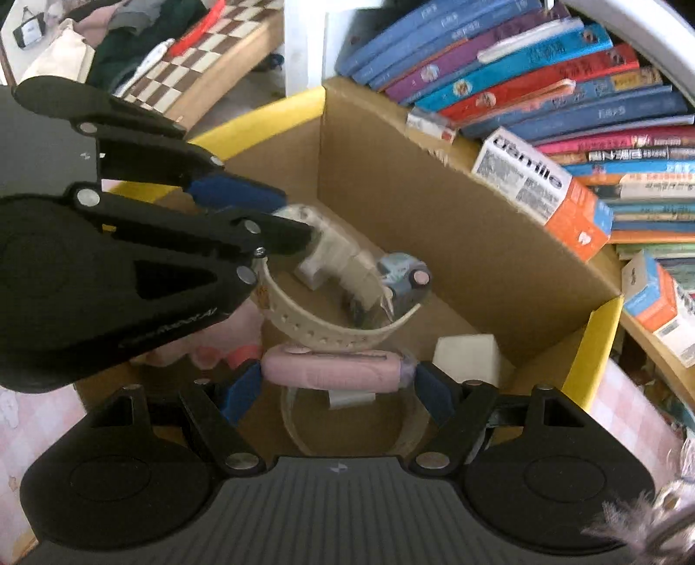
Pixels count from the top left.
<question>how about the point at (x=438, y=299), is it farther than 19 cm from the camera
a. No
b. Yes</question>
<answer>b</answer>
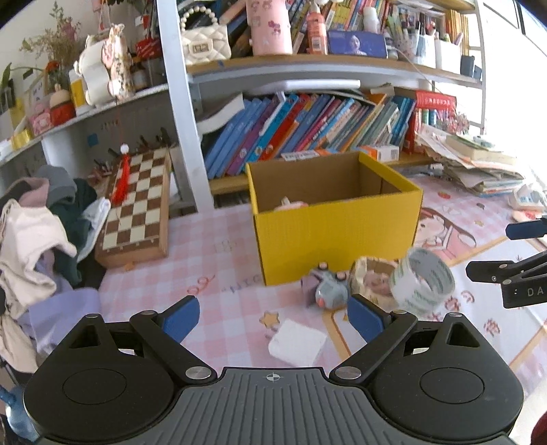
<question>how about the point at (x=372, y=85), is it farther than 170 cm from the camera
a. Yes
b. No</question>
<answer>b</answer>
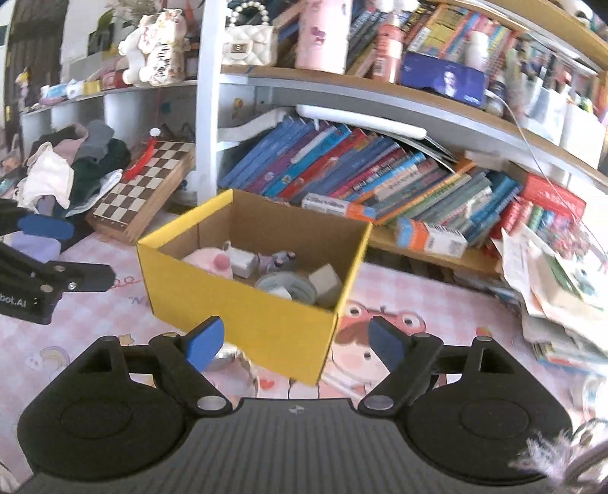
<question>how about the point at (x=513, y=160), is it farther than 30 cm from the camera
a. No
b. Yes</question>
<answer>b</answer>
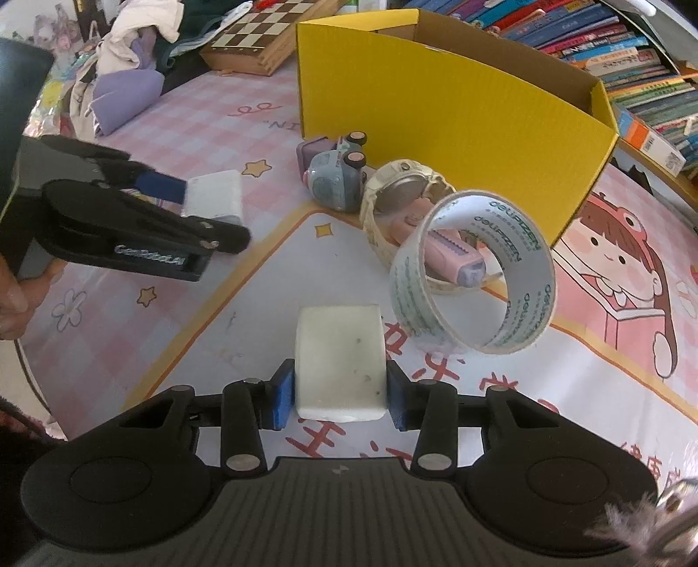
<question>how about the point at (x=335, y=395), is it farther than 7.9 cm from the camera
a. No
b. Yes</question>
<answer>b</answer>
